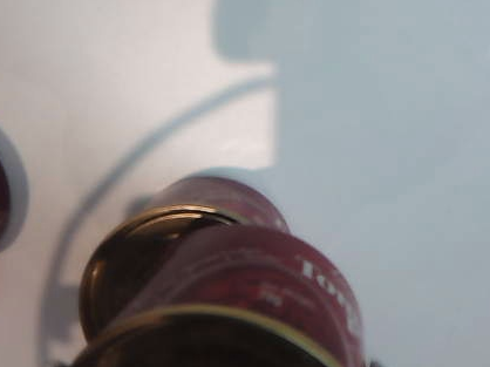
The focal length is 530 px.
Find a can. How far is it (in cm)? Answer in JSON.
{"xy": [197, 202], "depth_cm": 13.2}
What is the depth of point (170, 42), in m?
0.16
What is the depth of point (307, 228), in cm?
16.7
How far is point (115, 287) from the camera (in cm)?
13.0
